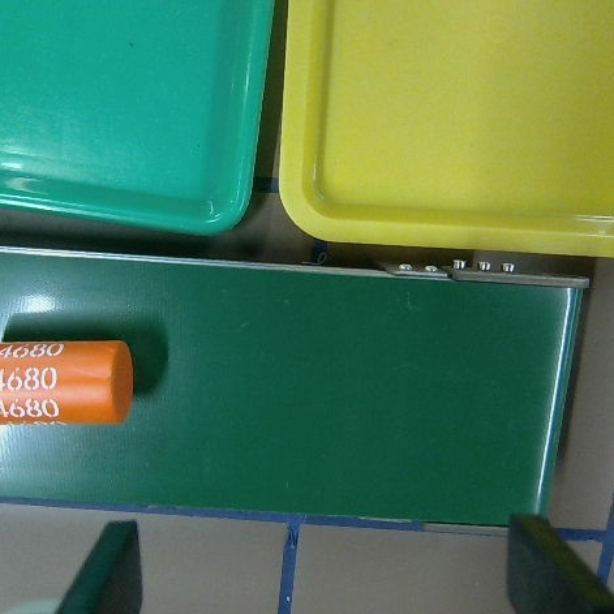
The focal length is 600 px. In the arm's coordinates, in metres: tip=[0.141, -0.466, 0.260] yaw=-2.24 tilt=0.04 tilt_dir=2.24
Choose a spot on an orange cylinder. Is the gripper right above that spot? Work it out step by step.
Orange cylinder: pixel (33, 381)
Going straight down, the gripper lands at: (300, 367)
Error right in the image ≈ -0.144 m
Error up in the image ≈ 0.002 m
Image right, in the arm's axes = (cos(yaw), sin(yaw)) = (cos(-2.24), sin(-2.24)) = (-0.620, -0.784)
Image up, in the arm's axes = (-sin(yaw), cos(yaw)) = (0.784, -0.620)
Move = error right × image right + error up × image up = -0.144 × (-0.620, -0.784) + 0.002 × (0.784, -0.620) = (0.091, 0.112) m
New position = tip + move = (0.141, -0.466) + (0.091, 0.112) = (0.232, -0.354) m
Length of the move = √(0.091² + 0.112²) = 0.144 m
Lined up (within 0.02 m)? 0.144 ≥ 0.02, so no
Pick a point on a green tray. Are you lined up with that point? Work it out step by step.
Green tray: pixel (111, 111)
Going straight down, the gripper lands at: (300, 367)
Error right in the image ≈ -0.118 m
Error up in the image ≈ 0.158 m
Image right, in the arm's axes = (cos(yaw), sin(yaw)) = (cos(-2.24), sin(-2.24)) = (-0.620, -0.784)
Image up, in the arm's axes = (-sin(yaw), cos(yaw)) = (0.784, -0.620)
Move = error right × image right + error up × image up = -0.118 × (-0.620, -0.784) + 0.158 × (0.784, -0.620) = (0.197, -0.005) m
New position = tip + move = (0.141, -0.466) + (0.197, -0.005) = (0.338, -0.471) m
Length of the move = √(0.197² + (-0.005)²) = 0.197 m
Lined up (within 0.02 m)? 0.197 ≥ 0.02, so no
